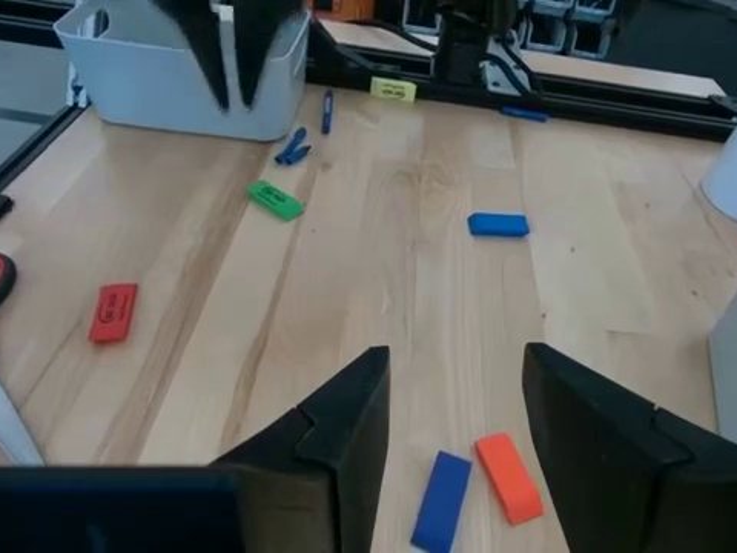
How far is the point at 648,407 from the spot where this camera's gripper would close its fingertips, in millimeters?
44

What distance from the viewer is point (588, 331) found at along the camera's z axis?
0.344 meters

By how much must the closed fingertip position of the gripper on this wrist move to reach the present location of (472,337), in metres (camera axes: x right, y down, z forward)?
(0.052, 0.022, 0.227)

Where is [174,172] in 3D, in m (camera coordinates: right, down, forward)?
(-0.164, -0.088, 0.435)

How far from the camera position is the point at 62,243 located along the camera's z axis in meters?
0.371

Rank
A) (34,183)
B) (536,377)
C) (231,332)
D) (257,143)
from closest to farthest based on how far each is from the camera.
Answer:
(536,377) < (231,332) < (34,183) < (257,143)

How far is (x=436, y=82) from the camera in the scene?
21.59 inches

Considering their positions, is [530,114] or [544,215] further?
[530,114]

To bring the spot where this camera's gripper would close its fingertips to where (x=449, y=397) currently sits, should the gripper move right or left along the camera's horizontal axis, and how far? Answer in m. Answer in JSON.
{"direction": "right", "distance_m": 0.031}

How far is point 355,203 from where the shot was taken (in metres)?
0.423

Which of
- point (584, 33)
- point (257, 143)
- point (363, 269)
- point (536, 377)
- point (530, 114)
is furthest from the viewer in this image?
point (584, 33)

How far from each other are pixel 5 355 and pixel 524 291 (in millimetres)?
338

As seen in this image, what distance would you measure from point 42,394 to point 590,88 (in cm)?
60.2

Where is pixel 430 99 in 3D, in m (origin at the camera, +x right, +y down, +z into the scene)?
(0.071, -0.200, 0.556)

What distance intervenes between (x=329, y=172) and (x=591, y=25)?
193.7cm

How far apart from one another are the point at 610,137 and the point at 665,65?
158.3 centimetres

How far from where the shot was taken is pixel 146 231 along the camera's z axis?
15.16 inches

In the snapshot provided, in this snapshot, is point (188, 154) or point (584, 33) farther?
point (584, 33)

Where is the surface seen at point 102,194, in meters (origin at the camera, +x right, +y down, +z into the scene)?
(-0.210, -0.065, 0.410)

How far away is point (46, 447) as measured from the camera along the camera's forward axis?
0.270 m

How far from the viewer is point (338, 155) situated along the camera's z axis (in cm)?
46.9

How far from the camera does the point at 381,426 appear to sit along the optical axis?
3.44 inches

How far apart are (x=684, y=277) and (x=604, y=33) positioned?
1897mm

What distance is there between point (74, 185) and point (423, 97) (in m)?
0.353

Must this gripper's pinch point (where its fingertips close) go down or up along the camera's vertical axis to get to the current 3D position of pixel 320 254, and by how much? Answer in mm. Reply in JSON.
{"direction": "up", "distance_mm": 36}

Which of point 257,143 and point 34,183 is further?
point 257,143

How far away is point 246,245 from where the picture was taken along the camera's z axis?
0.382 metres
